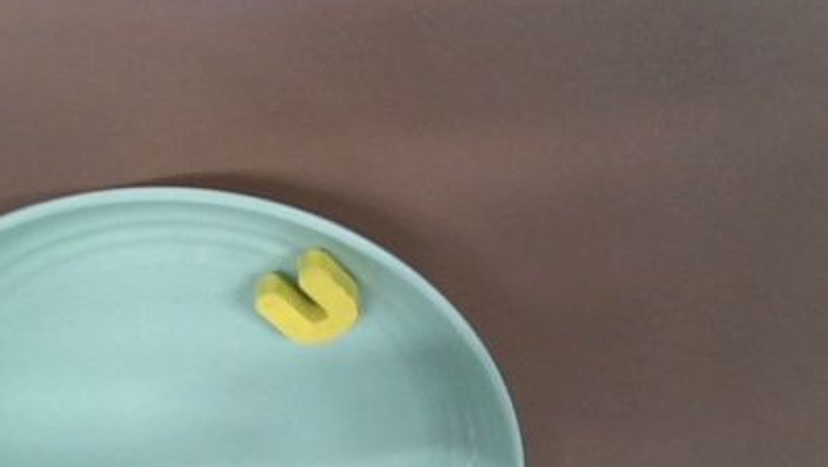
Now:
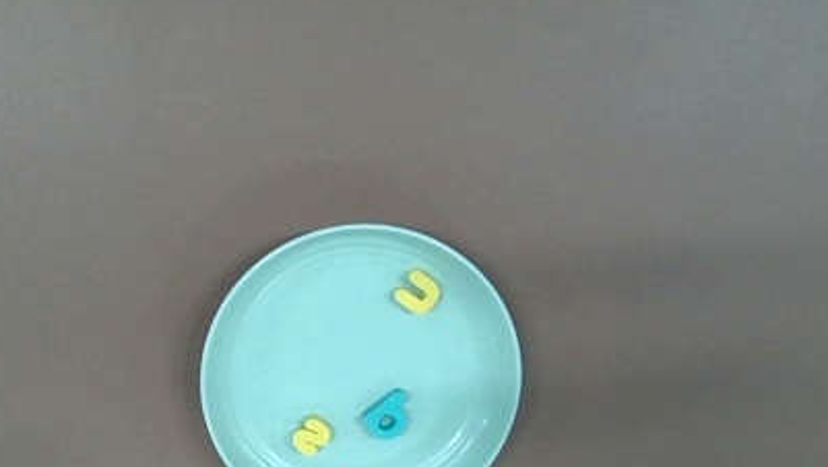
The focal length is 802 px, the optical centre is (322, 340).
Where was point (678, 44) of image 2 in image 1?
out of view
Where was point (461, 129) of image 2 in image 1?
out of view
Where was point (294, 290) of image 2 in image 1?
[19, 323]
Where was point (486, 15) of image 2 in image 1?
out of view
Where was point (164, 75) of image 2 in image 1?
out of view
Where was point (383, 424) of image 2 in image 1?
out of view
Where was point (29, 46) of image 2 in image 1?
out of view
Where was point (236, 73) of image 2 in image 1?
out of view
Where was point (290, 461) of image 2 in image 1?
out of view
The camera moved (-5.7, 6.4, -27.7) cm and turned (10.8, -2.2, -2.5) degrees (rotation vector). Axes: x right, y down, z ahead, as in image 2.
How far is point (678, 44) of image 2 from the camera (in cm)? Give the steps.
Match in image 1: out of view, so can't triangulate
Depth by eye ≈ 46.9 cm
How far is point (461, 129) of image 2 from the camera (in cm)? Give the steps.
Match in image 1: out of view, so can't triangulate
Depth by eye ≈ 47.7 cm
